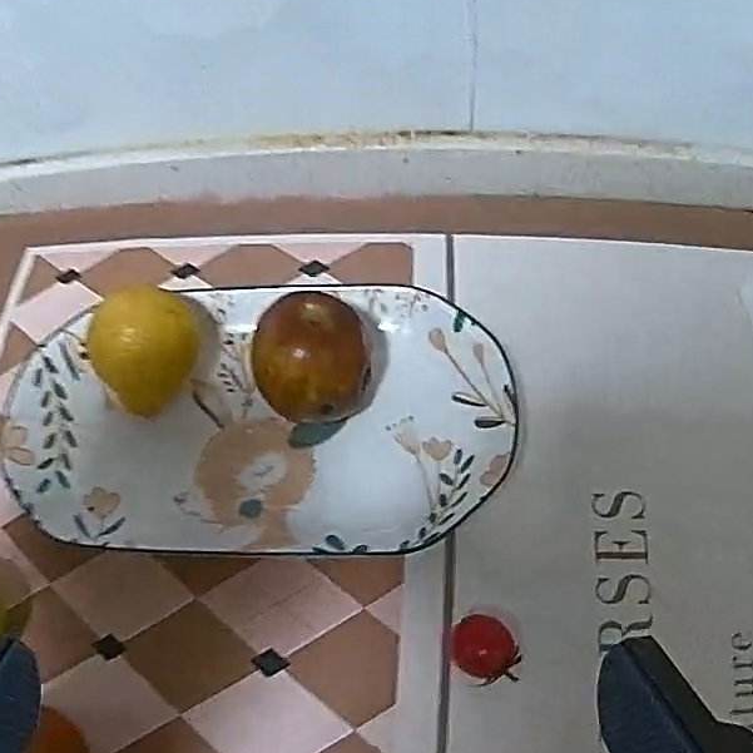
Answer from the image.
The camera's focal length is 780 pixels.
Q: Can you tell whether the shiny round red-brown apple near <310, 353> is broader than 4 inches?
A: No.
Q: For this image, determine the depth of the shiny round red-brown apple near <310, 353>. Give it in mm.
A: It's roughly 363 millimetres from the lens.
